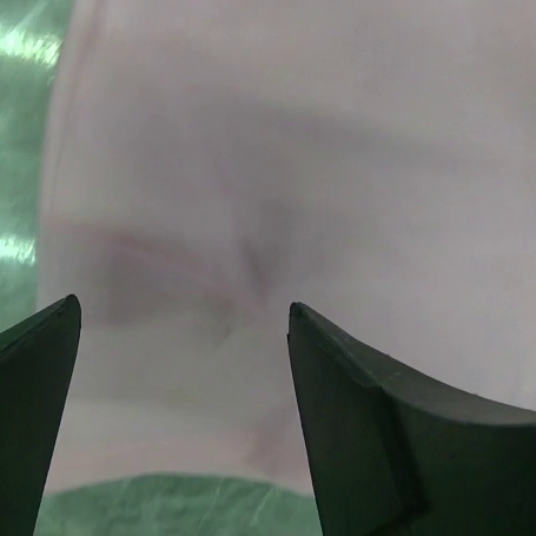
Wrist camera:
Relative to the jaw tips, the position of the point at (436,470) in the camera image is lower.
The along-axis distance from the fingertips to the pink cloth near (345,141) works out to 3.2 inches.
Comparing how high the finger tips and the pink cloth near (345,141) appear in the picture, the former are lower.
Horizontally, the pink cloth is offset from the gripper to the right.
